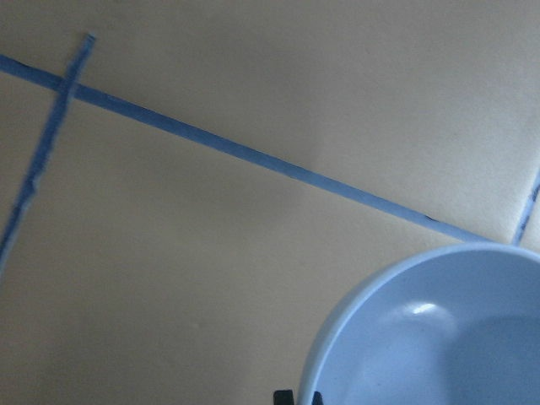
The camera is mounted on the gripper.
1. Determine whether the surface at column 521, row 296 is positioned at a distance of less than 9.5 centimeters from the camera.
no
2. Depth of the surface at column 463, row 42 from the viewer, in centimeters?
I'd say 32.0 centimeters.
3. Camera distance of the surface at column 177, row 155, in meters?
Estimated at 0.270 meters.
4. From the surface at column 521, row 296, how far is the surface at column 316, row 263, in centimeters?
roughly 14.4 centimeters
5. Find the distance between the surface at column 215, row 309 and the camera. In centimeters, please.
Looks like 29.0 centimeters.
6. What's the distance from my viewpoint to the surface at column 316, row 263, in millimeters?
Maybe 307 millimeters.
